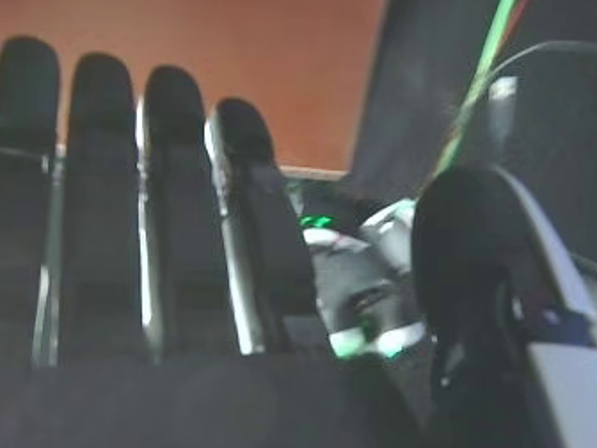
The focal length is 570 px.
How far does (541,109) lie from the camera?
39.43 inches

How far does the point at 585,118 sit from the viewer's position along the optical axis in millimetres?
1021

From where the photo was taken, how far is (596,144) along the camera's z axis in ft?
3.44

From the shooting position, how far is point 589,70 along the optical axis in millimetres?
983

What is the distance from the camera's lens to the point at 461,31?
90.4 centimetres

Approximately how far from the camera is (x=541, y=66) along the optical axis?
0.96 m

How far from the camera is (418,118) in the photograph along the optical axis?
95.8 centimetres
